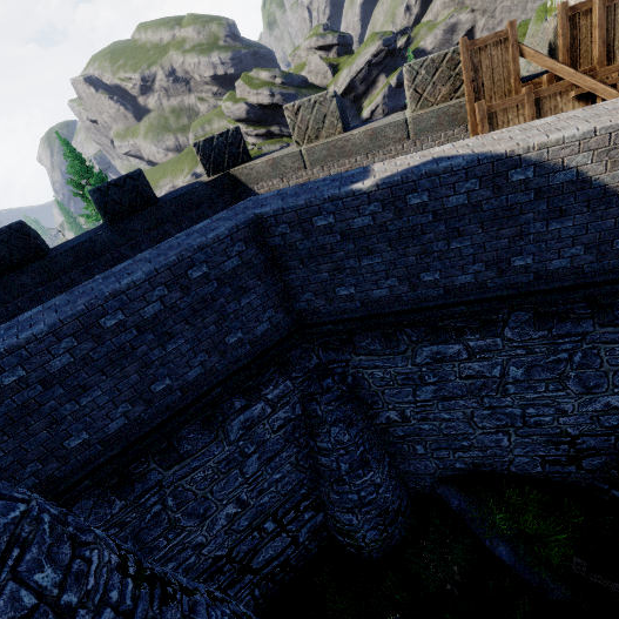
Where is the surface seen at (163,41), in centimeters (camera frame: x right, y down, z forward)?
(-3035, -5580, 7676)

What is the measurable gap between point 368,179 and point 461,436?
748cm

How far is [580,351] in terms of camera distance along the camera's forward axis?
7.88 meters

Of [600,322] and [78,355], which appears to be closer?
[78,355]

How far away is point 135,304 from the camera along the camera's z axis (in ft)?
19.7

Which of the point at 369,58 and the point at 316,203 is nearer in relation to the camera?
the point at 316,203

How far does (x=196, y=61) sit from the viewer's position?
236 feet

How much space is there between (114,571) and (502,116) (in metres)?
10.7

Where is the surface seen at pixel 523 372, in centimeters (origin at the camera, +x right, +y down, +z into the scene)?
(478, 141, 847)

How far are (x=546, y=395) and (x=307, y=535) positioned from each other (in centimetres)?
777

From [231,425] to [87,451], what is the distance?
292cm

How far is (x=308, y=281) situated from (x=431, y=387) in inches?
169

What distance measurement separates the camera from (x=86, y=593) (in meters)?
4.87

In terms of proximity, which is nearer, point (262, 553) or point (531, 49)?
point (531, 49)

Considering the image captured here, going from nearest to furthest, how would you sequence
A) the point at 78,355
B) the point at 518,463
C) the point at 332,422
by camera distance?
the point at 78,355, the point at 332,422, the point at 518,463

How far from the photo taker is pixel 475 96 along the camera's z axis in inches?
323

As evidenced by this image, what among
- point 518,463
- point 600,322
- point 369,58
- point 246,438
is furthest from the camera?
point 369,58

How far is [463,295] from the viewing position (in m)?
6.94

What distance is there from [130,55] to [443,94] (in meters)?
94.5

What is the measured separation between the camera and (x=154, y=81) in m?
75.7

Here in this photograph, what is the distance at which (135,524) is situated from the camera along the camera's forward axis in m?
7.94

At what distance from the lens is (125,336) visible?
6064 millimetres

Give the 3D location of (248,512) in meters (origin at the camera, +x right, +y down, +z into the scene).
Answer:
(-1.56, 5.16, 9.69)
